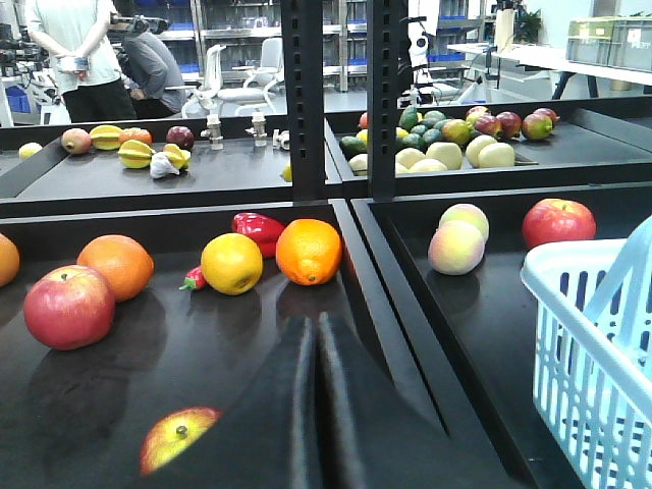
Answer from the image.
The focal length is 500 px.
Would the pinkish-red apple get closer to the centre if the camera's view shifted left? Answer: yes
Would at least one of these be false in the camera view: 'the pinkish-red apple is left of the gripper', 'the gripper is right of the pinkish-red apple'? Answer: no
If this photo were mirrored left to right, would the basket at <607, 359> end up on the right half? Answer: no
